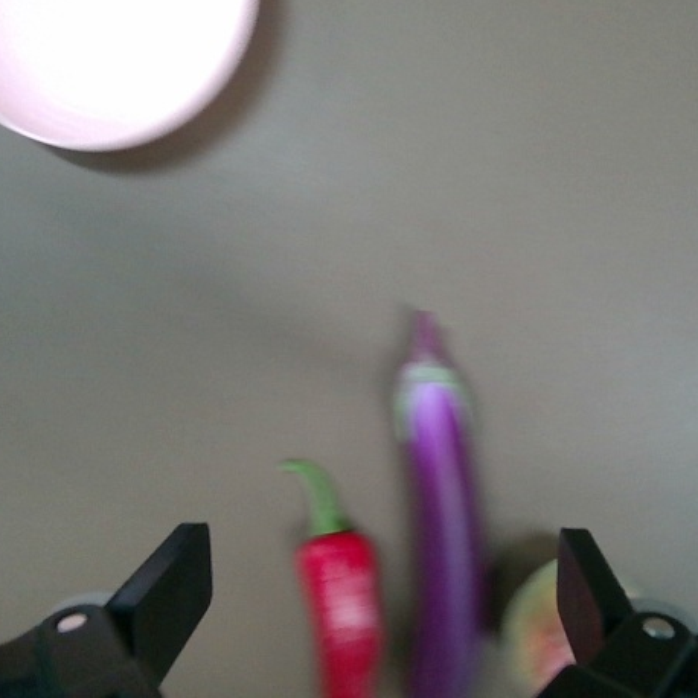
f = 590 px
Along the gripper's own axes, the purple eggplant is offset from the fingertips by 0.02 metres to the right, 0.01 metres up and 0.16 metres forward.
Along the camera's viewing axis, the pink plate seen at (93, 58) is 0.35 metres out.
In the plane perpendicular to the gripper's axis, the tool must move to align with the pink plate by 0.19 metres to the left and 0.21 metres up.
